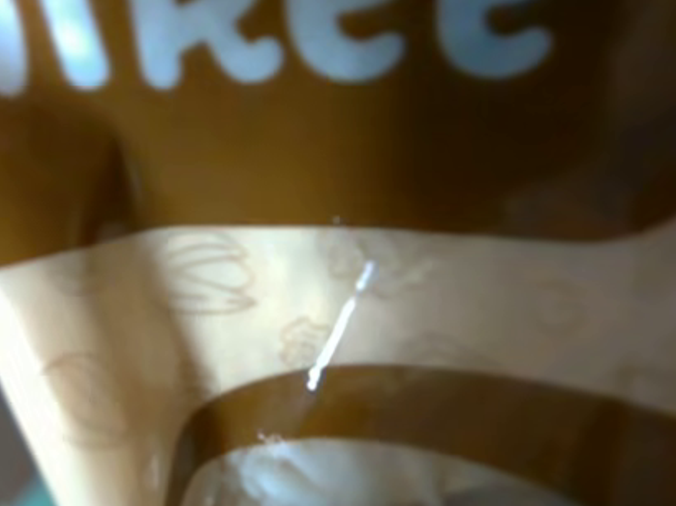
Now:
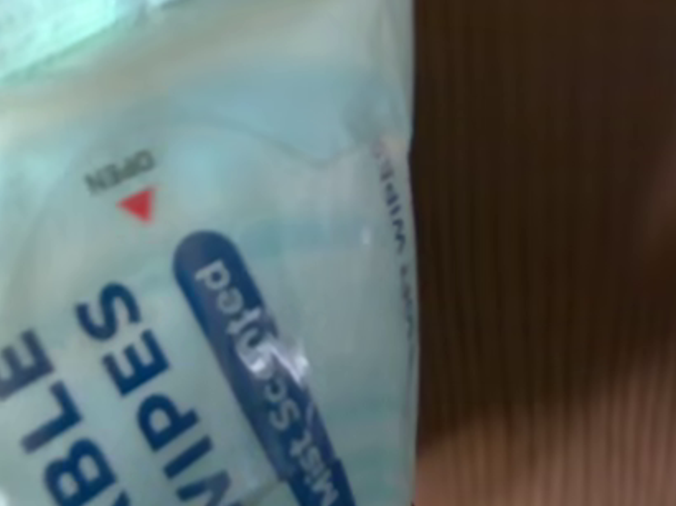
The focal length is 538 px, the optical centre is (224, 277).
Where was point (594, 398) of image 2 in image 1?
out of view
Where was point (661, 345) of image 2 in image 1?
out of view
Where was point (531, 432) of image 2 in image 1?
out of view
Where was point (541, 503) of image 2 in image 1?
out of view
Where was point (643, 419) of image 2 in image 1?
out of view
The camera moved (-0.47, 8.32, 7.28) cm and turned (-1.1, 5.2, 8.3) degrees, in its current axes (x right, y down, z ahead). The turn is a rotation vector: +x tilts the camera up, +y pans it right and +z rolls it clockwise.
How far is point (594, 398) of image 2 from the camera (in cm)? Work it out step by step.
Match in image 1: out of view, so can't triangulate
Depth by eye: about 11.7 cm
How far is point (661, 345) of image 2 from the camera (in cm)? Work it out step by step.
Match in image 1: out of view, so can't triangulate
Depth by eye: about 11.2 cm
